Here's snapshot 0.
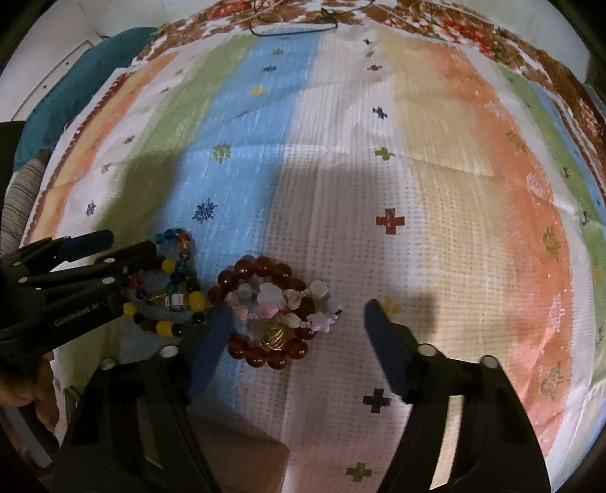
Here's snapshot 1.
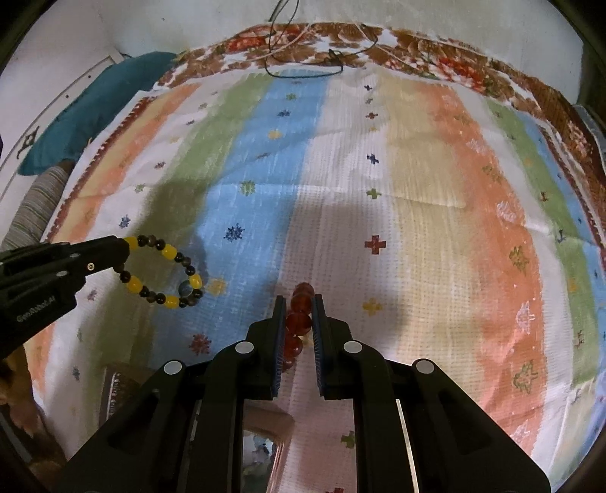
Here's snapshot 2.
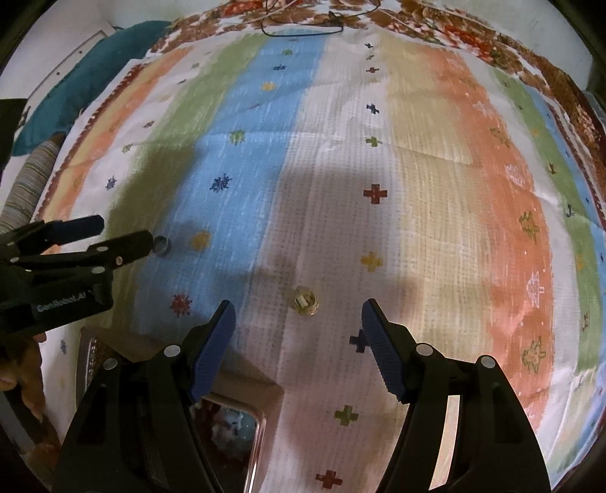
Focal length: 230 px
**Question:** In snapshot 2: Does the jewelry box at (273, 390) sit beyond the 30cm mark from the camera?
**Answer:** No.

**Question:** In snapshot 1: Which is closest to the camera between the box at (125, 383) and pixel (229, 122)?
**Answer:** box at (125, 383)

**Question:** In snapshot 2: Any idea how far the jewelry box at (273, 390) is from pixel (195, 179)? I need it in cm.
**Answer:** 20.5

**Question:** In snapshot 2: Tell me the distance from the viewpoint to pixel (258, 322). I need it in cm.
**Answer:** 16.1

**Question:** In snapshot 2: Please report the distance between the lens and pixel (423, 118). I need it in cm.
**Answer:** 21.4

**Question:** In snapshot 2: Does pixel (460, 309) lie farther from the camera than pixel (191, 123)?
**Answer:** No.

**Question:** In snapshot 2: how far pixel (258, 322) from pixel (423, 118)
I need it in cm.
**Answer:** 27.2

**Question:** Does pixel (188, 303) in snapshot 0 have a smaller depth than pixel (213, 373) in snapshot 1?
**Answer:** No.

